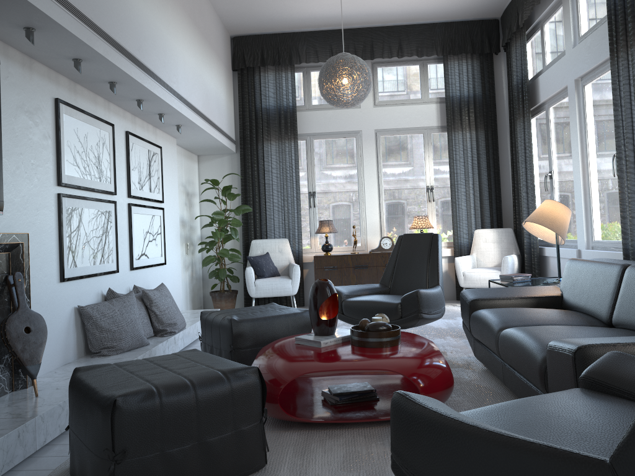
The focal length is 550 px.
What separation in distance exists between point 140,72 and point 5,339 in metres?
1.88

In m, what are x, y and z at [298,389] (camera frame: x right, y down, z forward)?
(-0.10, 0.93, 2.94)

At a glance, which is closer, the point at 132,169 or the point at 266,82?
the point at 132,169

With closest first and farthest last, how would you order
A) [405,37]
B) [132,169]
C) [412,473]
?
[412,473]
[132,169]
[405,37]

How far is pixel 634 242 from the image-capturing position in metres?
3.67

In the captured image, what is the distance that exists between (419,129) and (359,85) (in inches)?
60.7

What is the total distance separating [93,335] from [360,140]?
413 cm

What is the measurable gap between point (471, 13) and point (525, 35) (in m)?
0.86

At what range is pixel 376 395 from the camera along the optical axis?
2.74 metres

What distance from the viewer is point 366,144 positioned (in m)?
6.65

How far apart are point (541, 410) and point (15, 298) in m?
2.38

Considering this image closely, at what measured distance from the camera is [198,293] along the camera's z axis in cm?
650

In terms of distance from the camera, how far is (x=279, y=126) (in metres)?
6.59

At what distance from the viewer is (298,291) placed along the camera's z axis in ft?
21.4

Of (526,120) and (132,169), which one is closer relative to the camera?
(132,169)

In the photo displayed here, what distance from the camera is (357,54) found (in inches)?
255

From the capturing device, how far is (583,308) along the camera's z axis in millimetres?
3034

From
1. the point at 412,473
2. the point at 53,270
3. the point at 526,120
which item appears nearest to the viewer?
the point at 412,473

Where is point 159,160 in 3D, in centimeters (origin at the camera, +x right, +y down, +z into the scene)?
(-144, -50, 500)

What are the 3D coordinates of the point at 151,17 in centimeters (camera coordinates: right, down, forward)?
(-117, -140, 387)

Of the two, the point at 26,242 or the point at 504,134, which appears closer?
the point at 26,242

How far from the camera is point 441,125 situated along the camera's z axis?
6.61 metres

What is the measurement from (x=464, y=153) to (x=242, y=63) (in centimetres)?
285
